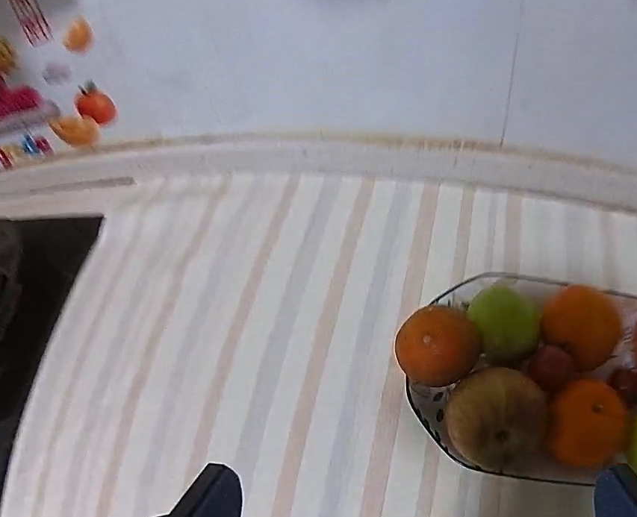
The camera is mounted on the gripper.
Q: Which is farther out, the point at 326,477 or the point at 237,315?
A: The point at 237,315.
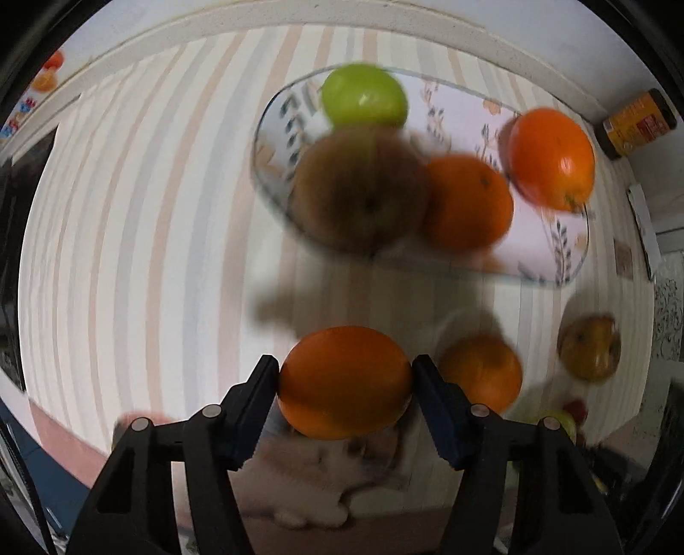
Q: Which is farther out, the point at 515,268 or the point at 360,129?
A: The point at 515,268.
